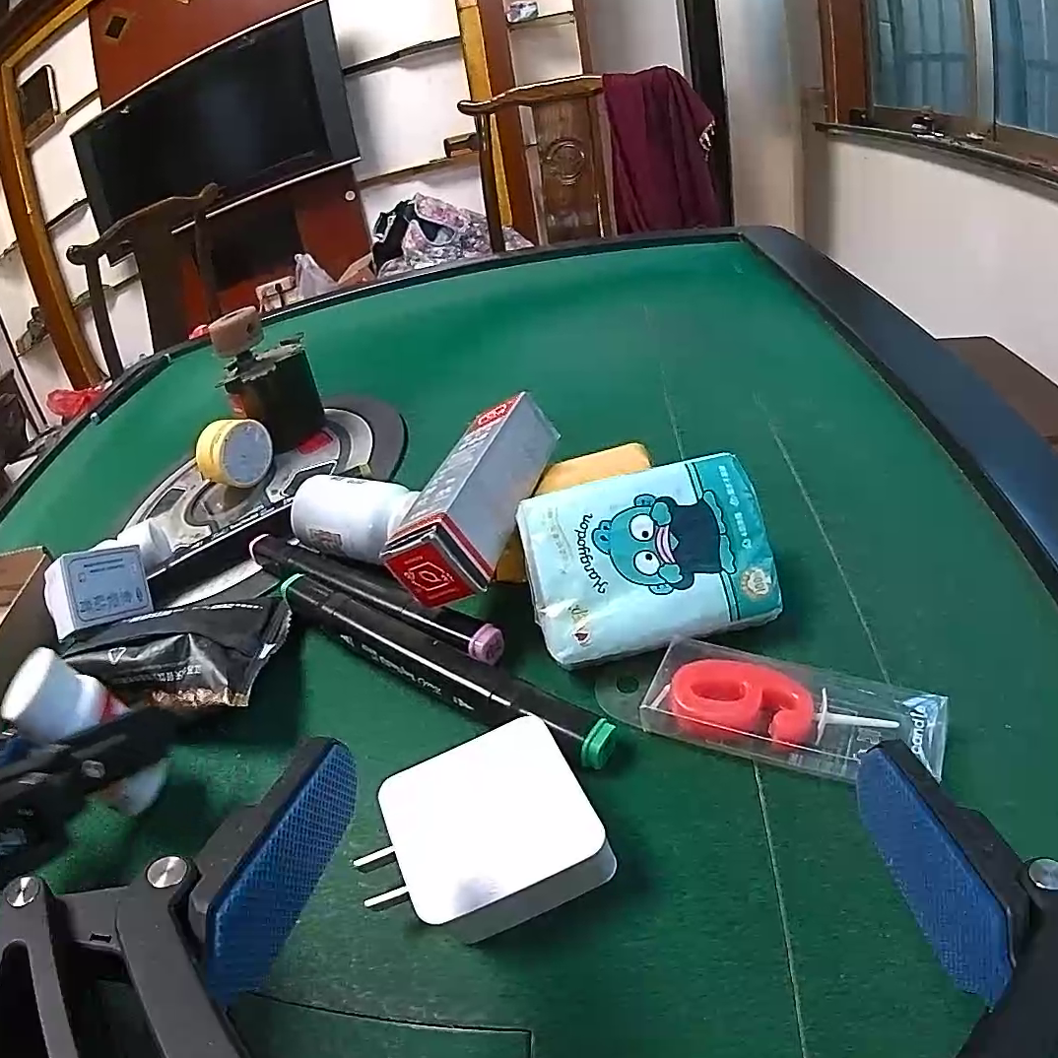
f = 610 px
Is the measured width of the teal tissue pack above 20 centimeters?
No.

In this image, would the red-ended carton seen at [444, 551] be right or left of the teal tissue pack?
Left.

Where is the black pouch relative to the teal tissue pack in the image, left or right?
Left.

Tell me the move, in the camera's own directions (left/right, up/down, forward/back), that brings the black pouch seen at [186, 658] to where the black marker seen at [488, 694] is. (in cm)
Right: 12.0 centimeters / down: 0.4 centimeters / back: 0.7 centimeters.

